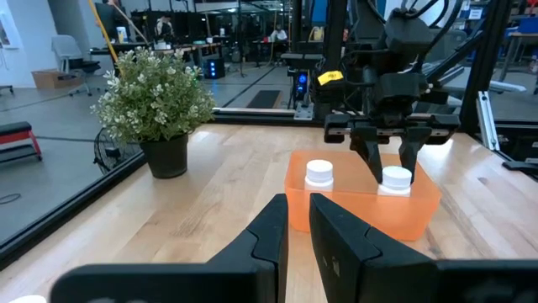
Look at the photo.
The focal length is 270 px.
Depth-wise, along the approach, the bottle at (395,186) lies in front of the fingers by 20.8 cm.
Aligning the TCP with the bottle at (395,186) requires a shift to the right.
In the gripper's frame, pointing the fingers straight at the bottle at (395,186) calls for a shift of 14.4 cm right and 9.7 cm down.
